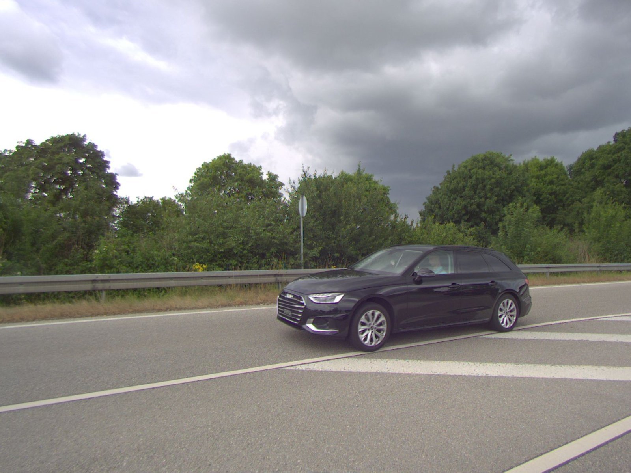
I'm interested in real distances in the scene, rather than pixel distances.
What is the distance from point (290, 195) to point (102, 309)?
23.8 feet

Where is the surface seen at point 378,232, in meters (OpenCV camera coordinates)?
(2.31, -0.15, 14.27)

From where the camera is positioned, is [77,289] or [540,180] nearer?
[77,289]

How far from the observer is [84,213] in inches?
412

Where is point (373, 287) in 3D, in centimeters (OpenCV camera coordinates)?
(84, 72, 560)

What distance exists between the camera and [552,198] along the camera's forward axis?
128 ft

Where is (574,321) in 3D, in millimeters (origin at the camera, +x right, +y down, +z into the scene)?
(4881, 1541, 7199)

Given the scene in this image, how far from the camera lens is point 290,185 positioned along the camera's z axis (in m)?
14.6

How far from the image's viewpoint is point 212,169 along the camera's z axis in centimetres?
3131

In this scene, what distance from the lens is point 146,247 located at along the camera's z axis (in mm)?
10618

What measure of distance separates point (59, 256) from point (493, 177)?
33431mm

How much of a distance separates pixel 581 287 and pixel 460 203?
21951 millimetres

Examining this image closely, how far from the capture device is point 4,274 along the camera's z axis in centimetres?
729

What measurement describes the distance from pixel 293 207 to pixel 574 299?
831 centimetres

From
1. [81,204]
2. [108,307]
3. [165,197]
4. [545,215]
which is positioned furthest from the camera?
[545,215]

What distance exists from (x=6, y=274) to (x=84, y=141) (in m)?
23.8

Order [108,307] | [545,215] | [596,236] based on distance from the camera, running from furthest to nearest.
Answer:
[545,215]
[596,236]
[108,307]

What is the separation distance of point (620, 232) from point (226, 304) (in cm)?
2516

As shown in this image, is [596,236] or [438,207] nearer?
[596,236]

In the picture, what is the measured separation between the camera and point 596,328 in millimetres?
6723

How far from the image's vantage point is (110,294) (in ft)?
31.5

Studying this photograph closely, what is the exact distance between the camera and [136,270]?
8.39m

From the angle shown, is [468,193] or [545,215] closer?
[468,193]
